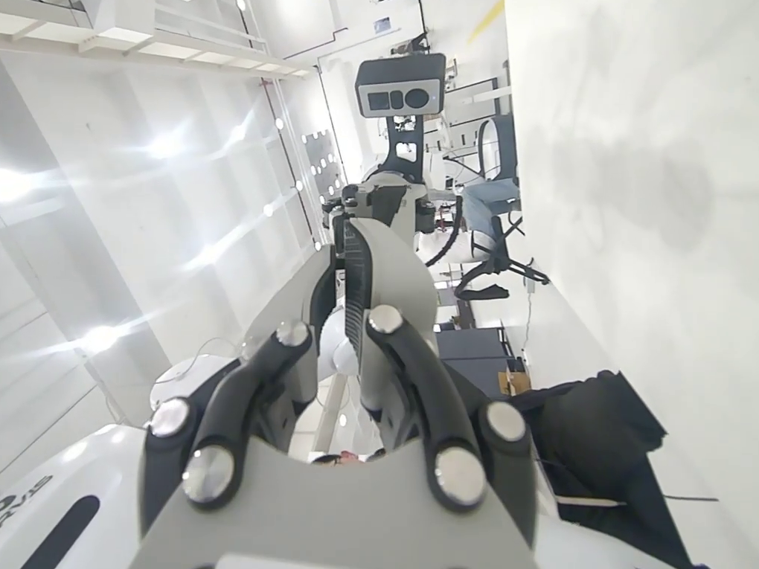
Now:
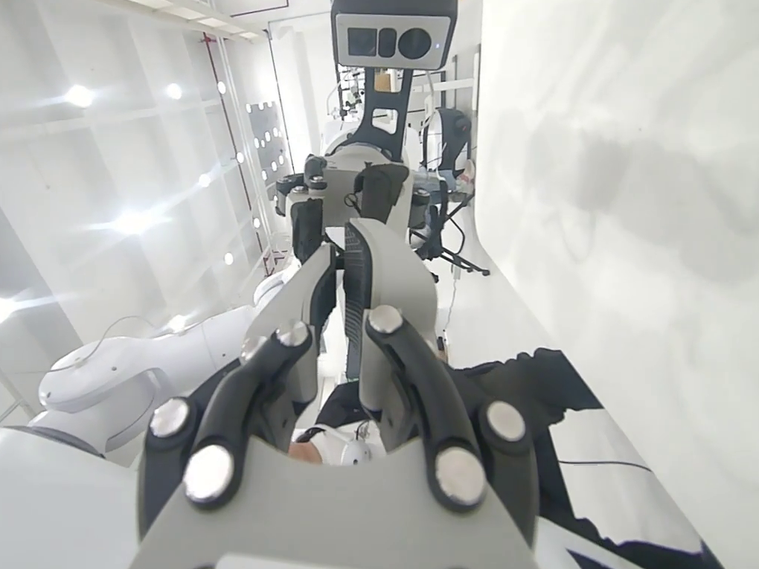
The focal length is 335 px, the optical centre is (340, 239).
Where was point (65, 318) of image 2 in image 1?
[157, 343]
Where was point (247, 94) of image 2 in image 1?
[302, 126]
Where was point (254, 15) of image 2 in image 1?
[304, 54]
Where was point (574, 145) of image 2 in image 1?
[586, 152]
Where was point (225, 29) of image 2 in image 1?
[280, 71]
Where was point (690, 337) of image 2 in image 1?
[691, 320]
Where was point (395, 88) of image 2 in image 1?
[410, 127]
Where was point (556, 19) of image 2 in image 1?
[558, 42]
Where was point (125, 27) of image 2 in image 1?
[197, 84]
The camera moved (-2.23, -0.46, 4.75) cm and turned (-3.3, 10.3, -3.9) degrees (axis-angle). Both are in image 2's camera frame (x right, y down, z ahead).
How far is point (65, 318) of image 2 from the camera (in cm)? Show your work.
Same point in image 1: (157, 343)
Lens distortion: small
With the camera's turn undone = (157, 343) rotated by (3.3, -10.3, 3.9) degrees = (66, 318)
Parallax in x = 66 - 65 = 1 px, too small to triangulate
Estimated depth ~ 404.8 cm
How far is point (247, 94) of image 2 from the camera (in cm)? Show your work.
Same point in image 1: (302, 126)
Lens distortion: small
With the camera's turn undone = (302, 126) rotated by (3.3, -10.3, 3.9) degrees = (247, 95)
Parallax in y = 95 - 94 = 1 px, too small to triangulate
Estimated depth ~ 672.8 cm
